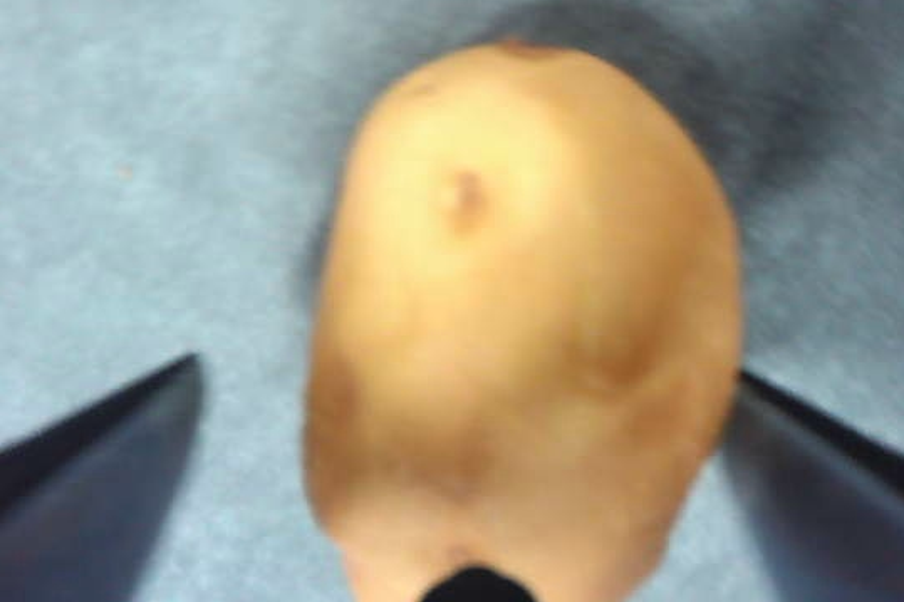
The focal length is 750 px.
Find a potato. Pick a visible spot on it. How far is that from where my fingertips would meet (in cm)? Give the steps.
Where the fingertips would meet: pixel (467, 371), depth ≈ 13.4 cm
Potato: pixel (527, 336), depth ≈ 8.9 cm
Ahead = object depth - fingertip depth = 8.9 - 13.4 = -4.5 cm
Right of the fingertips ≈ 0.7 cm
Down from the fingertips ≈ -1.3 cm
Distance = √(ahead² + right² + down²) = √((-4.5)² + 0.7² + (-1.3)²) = 4.7 cm
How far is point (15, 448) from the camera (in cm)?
9.2
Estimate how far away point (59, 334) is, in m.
0.16
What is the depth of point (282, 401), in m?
0.16
